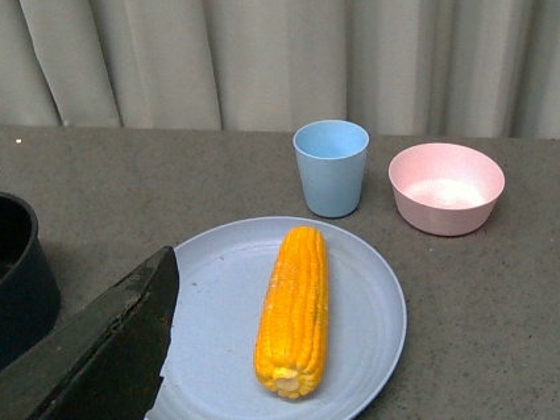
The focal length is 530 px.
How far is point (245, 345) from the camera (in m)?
0.414
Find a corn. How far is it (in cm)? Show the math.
Position in the image: (291, 345)
Edges: (263, 307), (329, 316)
Apparent size = sqrt((329 - 263)^2 + (316 - 307)^2) = 67 px
Actual size ≈ 4.9 cm
Distance = focal length * actual size / apparent size = 530 * 4.9 / 67 = 38.8 cm
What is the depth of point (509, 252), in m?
0.510
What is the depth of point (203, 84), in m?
0.688
